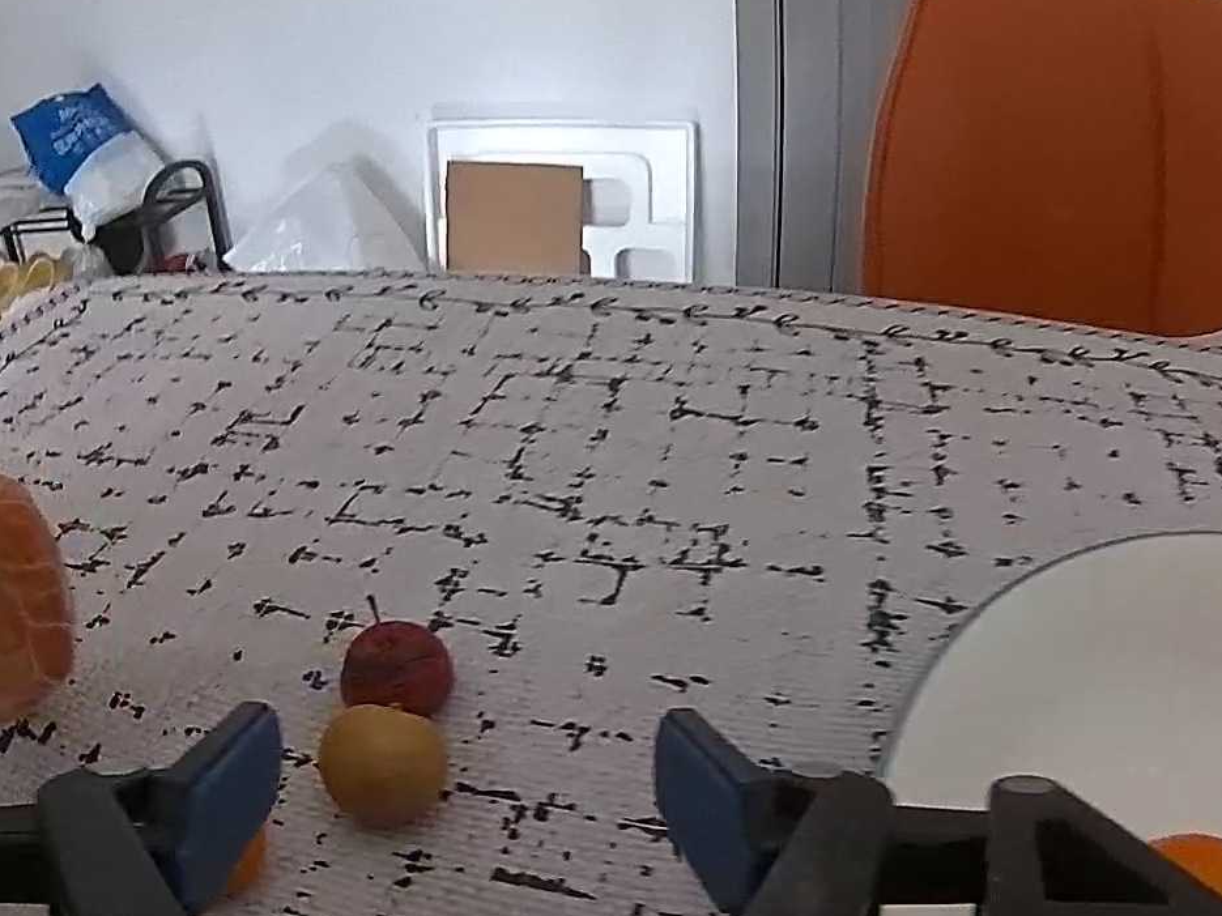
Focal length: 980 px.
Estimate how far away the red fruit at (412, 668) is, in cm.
22.1
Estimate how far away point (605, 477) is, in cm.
29.5
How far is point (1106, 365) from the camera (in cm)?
32.7
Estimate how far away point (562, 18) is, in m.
1.468
